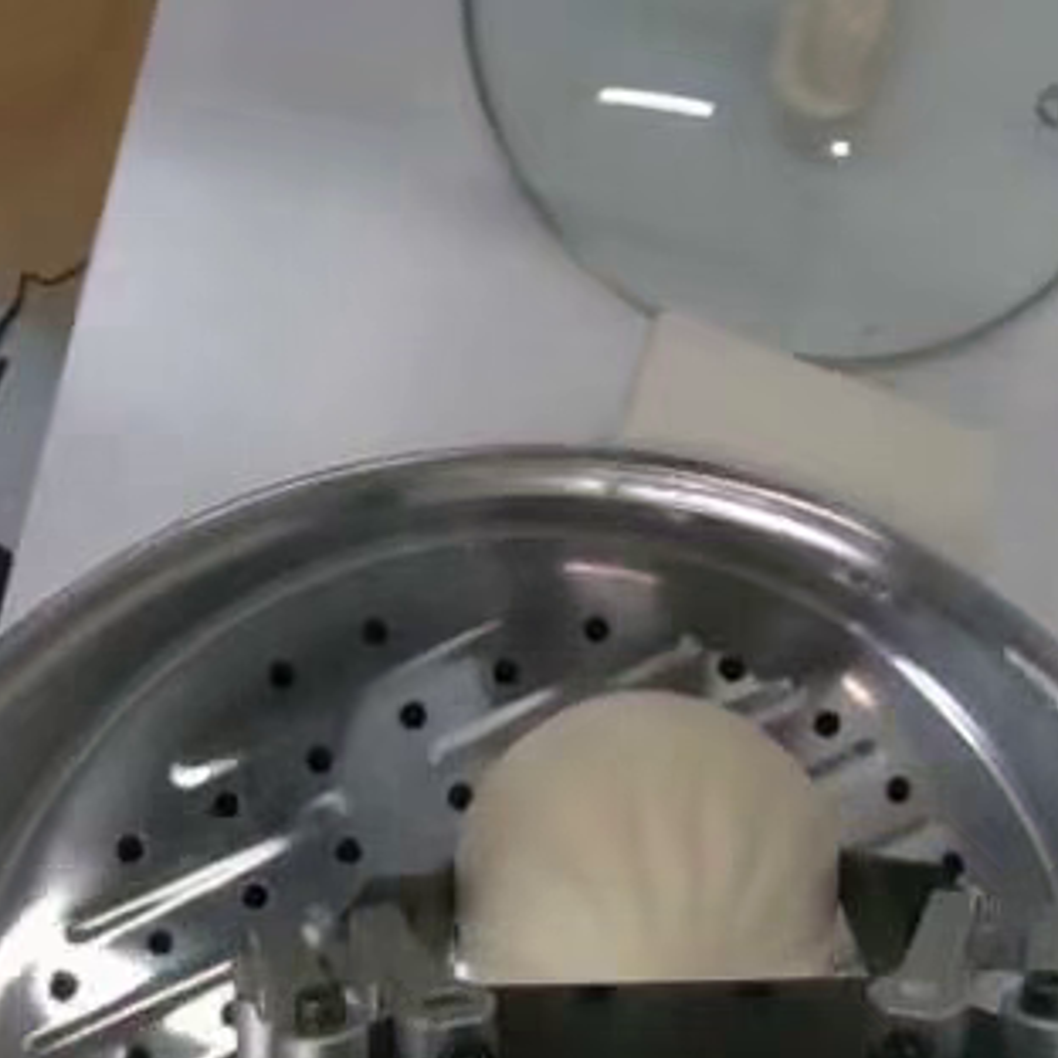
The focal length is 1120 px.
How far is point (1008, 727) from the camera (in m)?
0.24
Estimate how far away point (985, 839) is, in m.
0.27
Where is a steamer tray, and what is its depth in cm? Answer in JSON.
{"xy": [181, 917], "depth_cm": 26.8}
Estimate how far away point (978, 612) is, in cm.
22.0
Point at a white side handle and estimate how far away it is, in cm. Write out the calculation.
Pixel: (801, 425)
Edge pixels: (638, 374), (992, 501)
Span in the image = sqrt((992 - 638)^2 + (501 - 374)^2) = 376 px
True span: about 7.6 cm
Depth = focal length * true span / span in the image = 1120 * 7.6 / 376 = 22.6 cm
